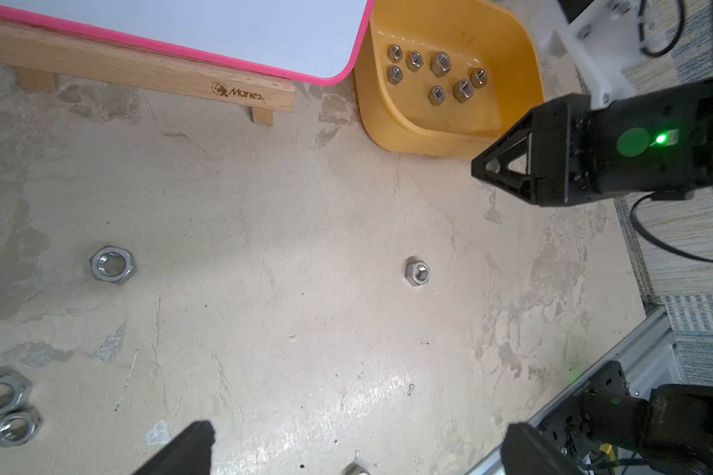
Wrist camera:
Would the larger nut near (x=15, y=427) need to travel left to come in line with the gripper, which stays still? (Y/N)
N
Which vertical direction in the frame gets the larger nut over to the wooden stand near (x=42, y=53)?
Up
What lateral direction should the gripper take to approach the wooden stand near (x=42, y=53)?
Left
